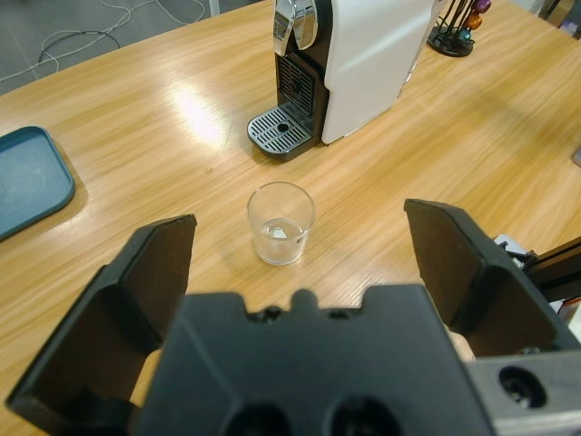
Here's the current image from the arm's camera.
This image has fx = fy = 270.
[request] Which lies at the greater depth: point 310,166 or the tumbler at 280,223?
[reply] point 310,166
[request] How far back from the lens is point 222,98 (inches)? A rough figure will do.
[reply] roughly 18 in
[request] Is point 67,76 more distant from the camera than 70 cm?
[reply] no
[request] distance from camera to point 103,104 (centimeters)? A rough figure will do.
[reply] roughly 44 cm
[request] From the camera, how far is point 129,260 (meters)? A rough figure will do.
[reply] roughly 0.08 m
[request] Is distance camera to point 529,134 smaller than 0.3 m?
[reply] no
